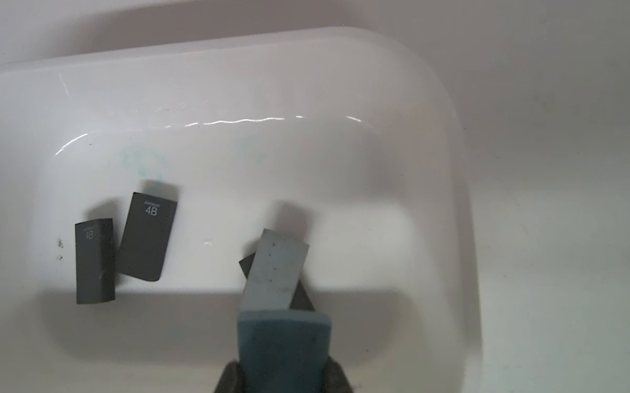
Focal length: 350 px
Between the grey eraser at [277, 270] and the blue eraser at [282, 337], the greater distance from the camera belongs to the grey eraser.
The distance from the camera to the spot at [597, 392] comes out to 19.1 cm.
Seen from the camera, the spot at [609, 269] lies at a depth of 19.5 cm.
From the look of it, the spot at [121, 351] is 20.1 cm from the camera.
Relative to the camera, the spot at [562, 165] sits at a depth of 20.1 cm.
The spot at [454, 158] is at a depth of 13.9 cm.
